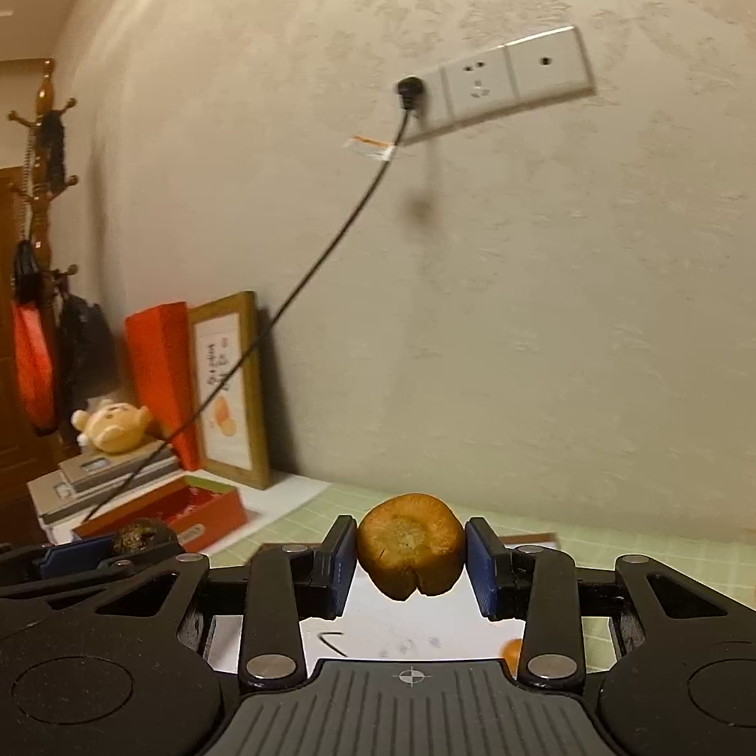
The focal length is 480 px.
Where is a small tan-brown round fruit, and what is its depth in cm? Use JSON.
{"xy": [410, 544], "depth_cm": 12.8}
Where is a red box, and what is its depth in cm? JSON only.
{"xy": [200, 509], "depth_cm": 61.4}
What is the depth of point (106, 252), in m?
1.261
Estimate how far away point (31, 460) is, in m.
2.131
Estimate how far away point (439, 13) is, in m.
0.450
